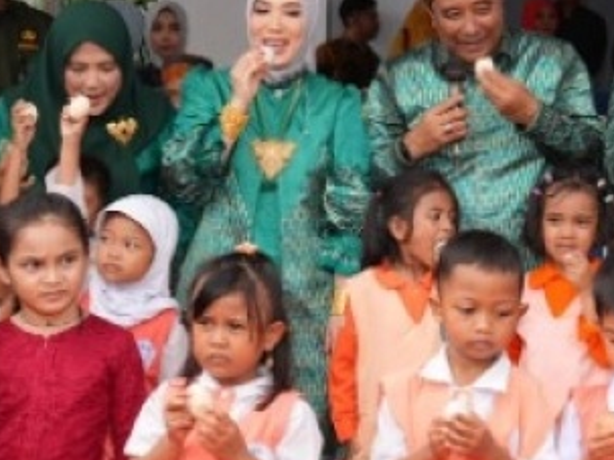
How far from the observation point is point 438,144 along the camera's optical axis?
6182mm

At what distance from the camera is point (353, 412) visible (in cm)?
605

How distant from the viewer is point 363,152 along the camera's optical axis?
636 cm

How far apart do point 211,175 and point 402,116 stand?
54cm

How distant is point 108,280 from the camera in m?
6.04

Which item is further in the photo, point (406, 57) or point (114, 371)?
point (406, 57)

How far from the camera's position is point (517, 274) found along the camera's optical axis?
5.18 meters

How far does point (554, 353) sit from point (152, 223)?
3.54 feet

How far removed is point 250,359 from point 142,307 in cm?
95

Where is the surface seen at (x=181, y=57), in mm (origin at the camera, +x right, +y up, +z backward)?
(-533, 732, -9994)

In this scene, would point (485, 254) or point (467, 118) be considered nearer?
point (485, 254)

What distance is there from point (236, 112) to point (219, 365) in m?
1.32

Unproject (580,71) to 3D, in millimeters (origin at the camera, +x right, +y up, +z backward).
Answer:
(737, 426, -6291)

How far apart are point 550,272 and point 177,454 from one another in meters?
1.43

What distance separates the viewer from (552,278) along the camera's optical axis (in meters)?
6.06

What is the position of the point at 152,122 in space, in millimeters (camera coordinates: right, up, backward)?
(-431, 301, -6601)

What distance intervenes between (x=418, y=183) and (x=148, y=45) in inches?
195

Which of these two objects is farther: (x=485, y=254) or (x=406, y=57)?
(x=406, y=57)

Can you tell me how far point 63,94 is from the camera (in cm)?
654

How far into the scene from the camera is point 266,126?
640cm

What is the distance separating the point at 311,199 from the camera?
6.32 m
